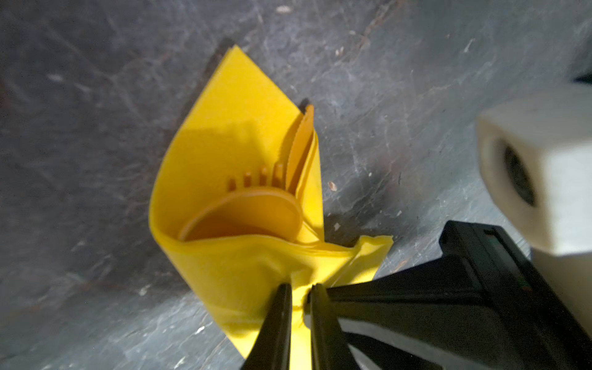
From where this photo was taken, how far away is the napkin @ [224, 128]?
Seen from the camera, the napkin @ [224, 128] lies at a depth of 6.6cm.
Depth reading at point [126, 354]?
The camera sees point [126, 354] at a depth of 8.3cm.
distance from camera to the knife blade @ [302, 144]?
In camera coordinates, the knife blade @ [302, 144] has a depth of 8.1cm.
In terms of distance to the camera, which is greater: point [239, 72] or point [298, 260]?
Of point [239, 72] and point [298, 260], the more remote from the camera is point [298, 260].
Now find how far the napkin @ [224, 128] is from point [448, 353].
The distance of point [448, 353] from the napkin @ [224, 128] is about 10.8cm.
